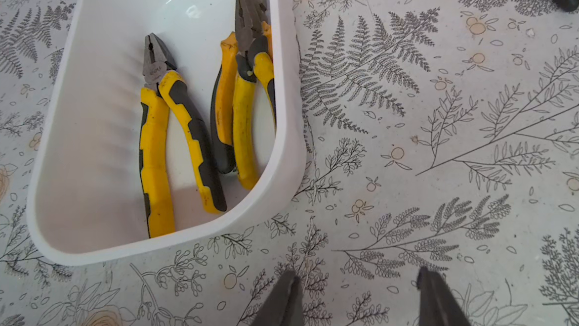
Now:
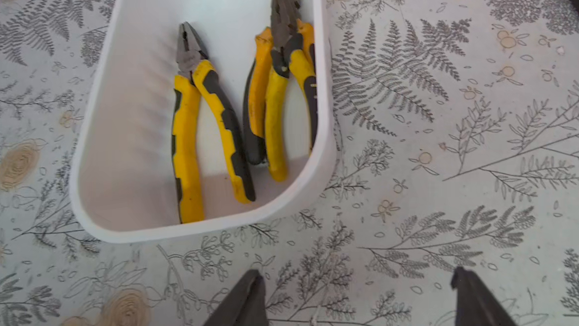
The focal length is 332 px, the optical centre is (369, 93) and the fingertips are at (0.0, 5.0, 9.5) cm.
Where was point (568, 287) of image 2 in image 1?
[547, 274]
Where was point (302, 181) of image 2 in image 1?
[262, 186]
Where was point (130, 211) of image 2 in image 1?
[97, 231]
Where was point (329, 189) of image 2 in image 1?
[301, 192]
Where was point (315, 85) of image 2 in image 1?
[274, 87]
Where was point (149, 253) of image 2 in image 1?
[122, 273]
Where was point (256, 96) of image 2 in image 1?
[222, 103]
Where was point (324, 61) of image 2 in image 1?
[284, 61]
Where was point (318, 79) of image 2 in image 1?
[277, 80]
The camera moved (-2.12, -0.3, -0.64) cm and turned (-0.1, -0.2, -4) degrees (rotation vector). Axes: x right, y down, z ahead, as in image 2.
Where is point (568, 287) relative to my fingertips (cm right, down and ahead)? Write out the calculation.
Match in image 1: (547, 274)
Lens distortion: small
Without the rotation = (547, 274) rotated by (0.1, 0.2, 4) degrees = (535, 286)
Disparity in x = 535 − 568 = -33 px
Pixels from centre = 535 − 369 = 166 px
Depth = (focal length × move right − pixels from centre × move ahead) / disparity = (332 × (-2.12) − 166 × (-0.64)) / (-33) = (-703.84 − (-106.24)) / (-33) = -597.6 / (-33) = 18.1 cm
Right of the camera ≈ 10.9 cm
Down from the camera ≈ 9.9 cm
From the fingertips = (right, down, depth) − fingertips = (10.9, 9.9, 18.1) − (0.0, 5.0, 9.5) = (10.9, 4.9, 8.6) cm
Between the fingers? no
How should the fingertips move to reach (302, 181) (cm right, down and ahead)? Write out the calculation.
Match in image 1: (262, 186)
Lens distortion: small
Without the rotation = (262, 186) rotated by (0.1, 0.2, 4) degrees = (257, 178)
Disparity in x = 257 − 302 = -45 px
Pixels from centre = 257 − 369 = -112 px
Depth = (focal length × move right − pixels from centre × move ahead) / disparity = (332 × (-2.12) − (-112) × (-0.64)) / (-45) = (-703.84 − 71.68) / (-45) = -775.52 / (-45) = 17.2 cm
Right of the camera ≈ -3.4 cm
Down from the camera ≈ 4.3 cm
From the fingertips = (right, down, depth) − fingertips = (-3.4, 4.3, 17.2) − (0.0, 5.0, 9.5) = (-3.4, -0.7, 7.7) cm
Between the fingers? no
